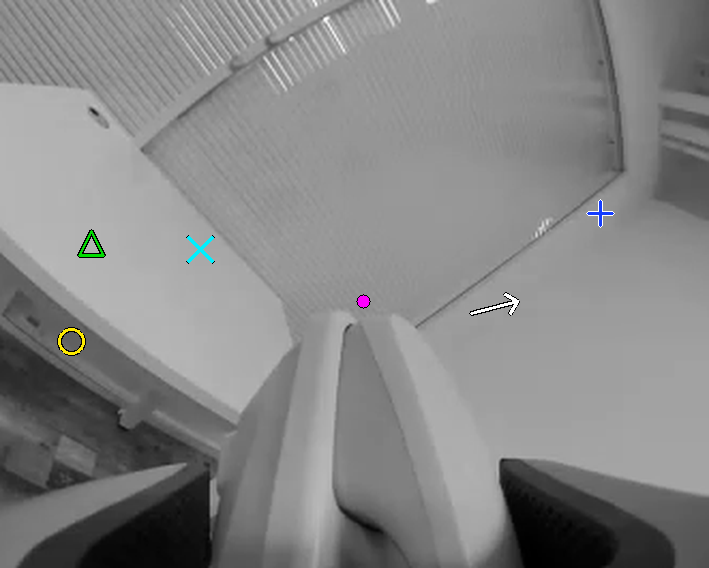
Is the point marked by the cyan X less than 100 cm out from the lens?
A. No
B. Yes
B. Yes
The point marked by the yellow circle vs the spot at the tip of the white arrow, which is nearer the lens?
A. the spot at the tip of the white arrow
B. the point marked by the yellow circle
B. the point marked by the yellow circle
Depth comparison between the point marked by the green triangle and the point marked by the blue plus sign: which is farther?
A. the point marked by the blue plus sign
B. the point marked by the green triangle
A. the point marked by the blue plus sign
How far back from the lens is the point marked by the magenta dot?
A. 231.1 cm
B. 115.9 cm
B. 115.9 cm
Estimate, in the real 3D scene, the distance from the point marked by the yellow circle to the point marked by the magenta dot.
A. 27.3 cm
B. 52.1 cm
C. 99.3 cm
C. 99.3 cm
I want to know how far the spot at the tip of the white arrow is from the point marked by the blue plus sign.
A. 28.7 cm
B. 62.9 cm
B. 62.9 cm
